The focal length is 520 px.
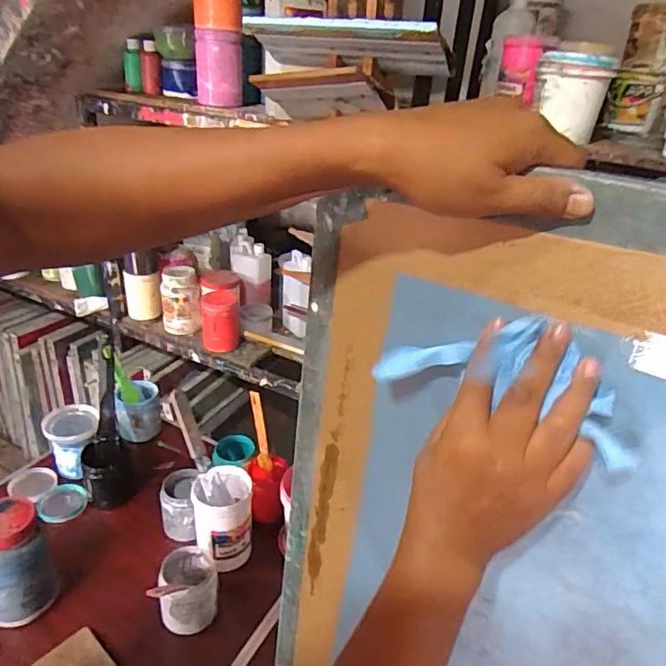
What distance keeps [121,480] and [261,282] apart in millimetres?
640

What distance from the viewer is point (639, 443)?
0.302 m

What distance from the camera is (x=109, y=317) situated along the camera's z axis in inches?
56.35

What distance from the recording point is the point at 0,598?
723 mm

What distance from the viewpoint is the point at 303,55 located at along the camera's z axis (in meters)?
0.801

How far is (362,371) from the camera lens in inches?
16.16

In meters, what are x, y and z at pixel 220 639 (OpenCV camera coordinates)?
(-0.164, 0.447, 0.756)

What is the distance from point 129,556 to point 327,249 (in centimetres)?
75.5

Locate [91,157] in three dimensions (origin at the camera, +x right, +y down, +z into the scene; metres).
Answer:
(-0.143, -0.104, 0.308)

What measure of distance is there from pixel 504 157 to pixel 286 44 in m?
0.632

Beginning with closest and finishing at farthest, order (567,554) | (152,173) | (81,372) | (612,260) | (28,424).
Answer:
1. (612,260)
2. (152,173)
3. (567,554)
4. (81,372)
5. (28,424)

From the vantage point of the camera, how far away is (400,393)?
39.6 cm

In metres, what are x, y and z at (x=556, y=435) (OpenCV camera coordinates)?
(0.126, 0.058, 0.292)

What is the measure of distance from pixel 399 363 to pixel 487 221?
110mm

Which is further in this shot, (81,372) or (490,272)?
(81,372)

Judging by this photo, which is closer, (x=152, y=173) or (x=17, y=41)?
(x=152, y=173)

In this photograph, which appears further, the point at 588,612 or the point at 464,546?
the point at 588,612

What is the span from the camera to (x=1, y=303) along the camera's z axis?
1.670 metres

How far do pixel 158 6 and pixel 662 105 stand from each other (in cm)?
103.0

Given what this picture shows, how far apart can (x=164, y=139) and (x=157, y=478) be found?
0.860m

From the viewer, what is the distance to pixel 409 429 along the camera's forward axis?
41.5 cm

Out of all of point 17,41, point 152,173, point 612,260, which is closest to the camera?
point 612,260

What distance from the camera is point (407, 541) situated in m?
0.326
